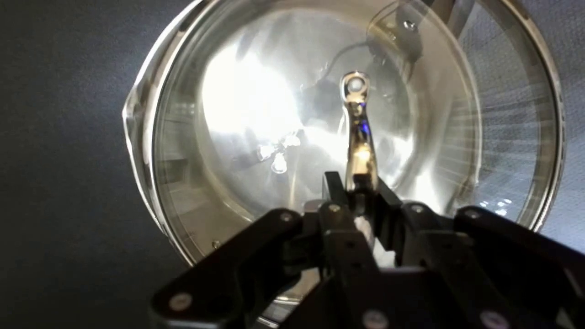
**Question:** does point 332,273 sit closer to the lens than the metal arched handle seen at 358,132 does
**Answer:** Yes.

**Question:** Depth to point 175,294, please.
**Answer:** 8.5 centimetres.

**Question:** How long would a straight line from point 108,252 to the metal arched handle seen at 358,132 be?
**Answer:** 36.7 centimetres.

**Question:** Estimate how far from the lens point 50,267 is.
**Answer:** 40.7 centimetres.

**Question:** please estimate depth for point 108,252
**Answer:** 40.0 centimetres.

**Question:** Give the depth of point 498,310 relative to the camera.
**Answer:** 7.1 centimetres.

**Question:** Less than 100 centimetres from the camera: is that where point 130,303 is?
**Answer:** Yes.

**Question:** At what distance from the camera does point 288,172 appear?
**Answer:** 32.3 centimetres.

